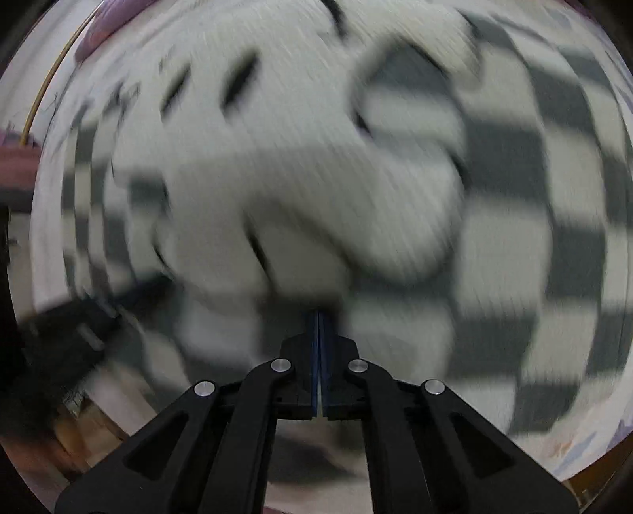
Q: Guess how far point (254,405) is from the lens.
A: 5.9 centimetres
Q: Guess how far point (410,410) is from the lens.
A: 6.2 centimetres
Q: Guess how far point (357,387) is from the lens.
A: 7.3 centimetres
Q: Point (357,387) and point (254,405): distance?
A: 3.4 centimetres
